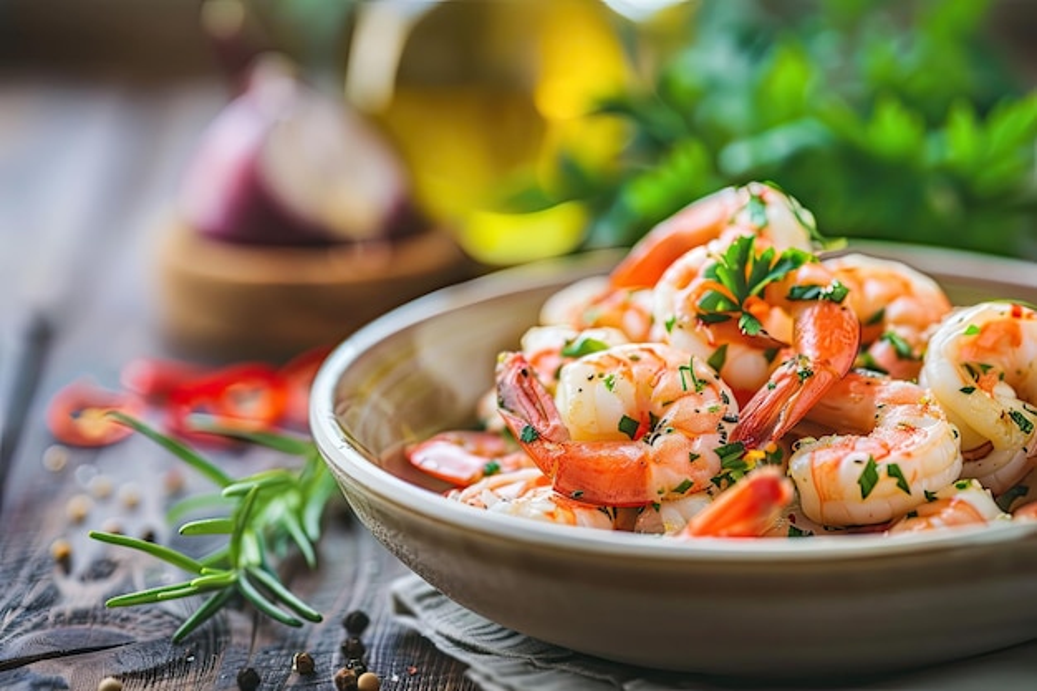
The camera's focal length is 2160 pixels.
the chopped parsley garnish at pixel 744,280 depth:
48.9 cm
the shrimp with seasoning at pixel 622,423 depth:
47.2 cm
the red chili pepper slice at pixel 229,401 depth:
66.2 cm
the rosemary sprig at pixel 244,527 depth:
52.6 cm
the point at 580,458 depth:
46.3 cm
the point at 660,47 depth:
80.6 cm
